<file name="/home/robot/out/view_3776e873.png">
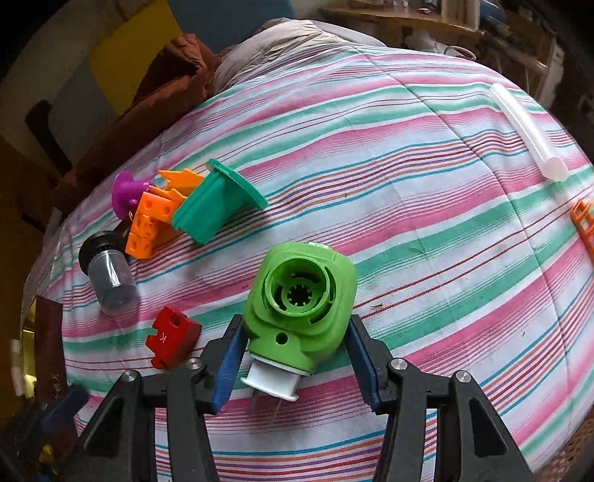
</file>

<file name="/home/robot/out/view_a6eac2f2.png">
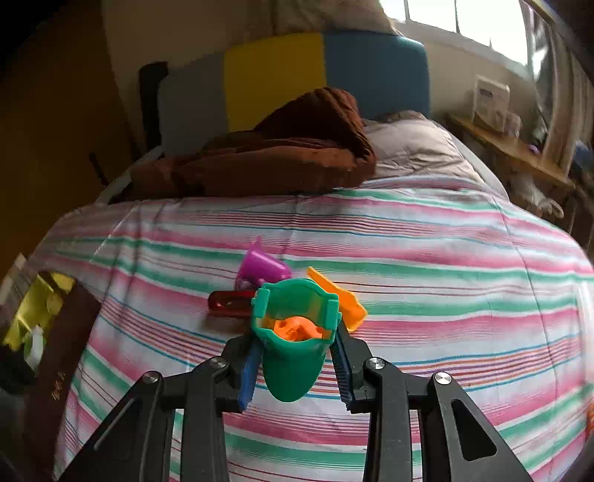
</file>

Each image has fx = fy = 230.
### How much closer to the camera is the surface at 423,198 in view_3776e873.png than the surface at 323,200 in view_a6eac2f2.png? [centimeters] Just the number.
17

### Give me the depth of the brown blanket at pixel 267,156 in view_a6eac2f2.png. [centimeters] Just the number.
29

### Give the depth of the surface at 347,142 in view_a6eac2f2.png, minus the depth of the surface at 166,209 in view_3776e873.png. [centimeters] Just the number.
12

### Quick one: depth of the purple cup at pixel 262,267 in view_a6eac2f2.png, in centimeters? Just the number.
20

